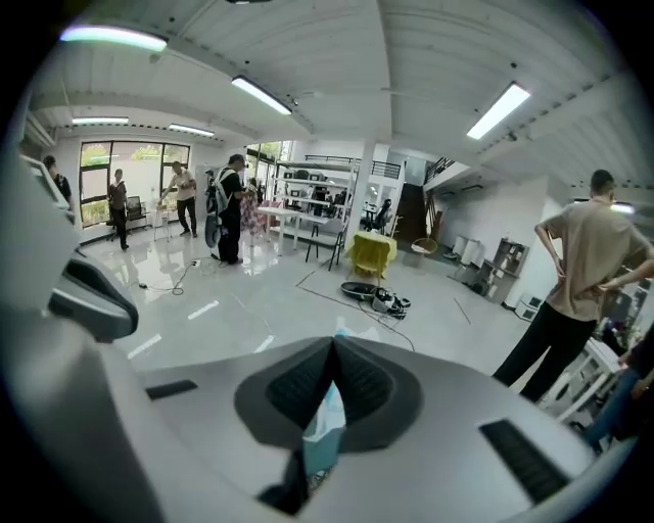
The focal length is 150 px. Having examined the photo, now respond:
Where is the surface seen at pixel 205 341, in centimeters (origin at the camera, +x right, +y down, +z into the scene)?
(-92.0, 59.4, 85.0)

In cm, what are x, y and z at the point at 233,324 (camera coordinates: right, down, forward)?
(-80.9, 52.6, 107.1)

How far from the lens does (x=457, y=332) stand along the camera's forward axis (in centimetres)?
137.5

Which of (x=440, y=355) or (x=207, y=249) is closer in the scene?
(x=440, y=355)

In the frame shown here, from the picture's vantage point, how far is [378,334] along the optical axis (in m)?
1.278

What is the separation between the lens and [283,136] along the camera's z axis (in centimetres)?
322.1

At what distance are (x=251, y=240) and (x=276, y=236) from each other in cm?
73.8

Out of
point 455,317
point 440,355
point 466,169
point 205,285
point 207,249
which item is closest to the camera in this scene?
point 440,355

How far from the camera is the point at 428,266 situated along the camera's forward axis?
3.134 metres

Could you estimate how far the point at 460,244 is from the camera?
146.99 inches

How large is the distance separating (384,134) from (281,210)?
261.8 cm

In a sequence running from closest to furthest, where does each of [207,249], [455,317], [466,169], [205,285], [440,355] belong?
[440,355] → [205,285] → [455,317] → [207,249] → [466,169]

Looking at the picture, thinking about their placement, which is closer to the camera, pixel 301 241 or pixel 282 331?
pixel 282 331

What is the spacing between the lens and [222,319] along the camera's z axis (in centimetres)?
108.2

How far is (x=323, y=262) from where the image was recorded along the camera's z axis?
257.2cm

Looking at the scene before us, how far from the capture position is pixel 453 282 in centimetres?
277.3

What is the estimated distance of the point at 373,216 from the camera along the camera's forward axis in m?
4.099

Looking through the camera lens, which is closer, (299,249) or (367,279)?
(367,279)

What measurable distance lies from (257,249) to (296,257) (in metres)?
0.747

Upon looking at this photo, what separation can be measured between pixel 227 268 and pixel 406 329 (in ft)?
7.354

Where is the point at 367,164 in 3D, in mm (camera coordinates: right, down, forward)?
(711, -1990, 2930)

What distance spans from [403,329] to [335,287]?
2.991ft

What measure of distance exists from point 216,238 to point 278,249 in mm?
1019
